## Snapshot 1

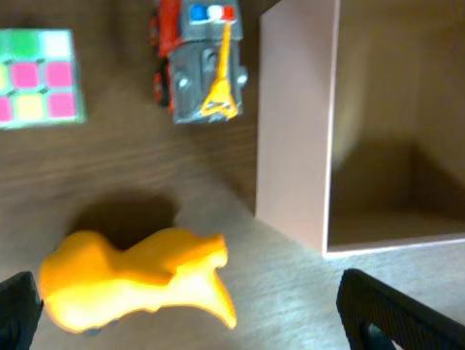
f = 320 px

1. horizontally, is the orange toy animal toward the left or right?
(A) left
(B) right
(A)
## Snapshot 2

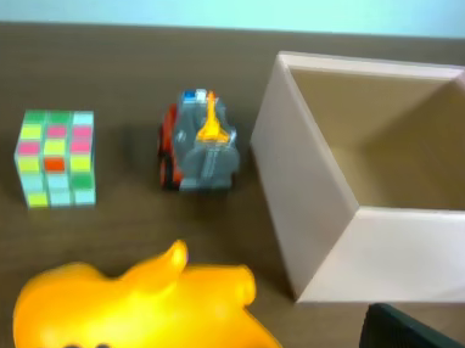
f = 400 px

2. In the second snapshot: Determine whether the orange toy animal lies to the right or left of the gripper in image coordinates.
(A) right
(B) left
(B)
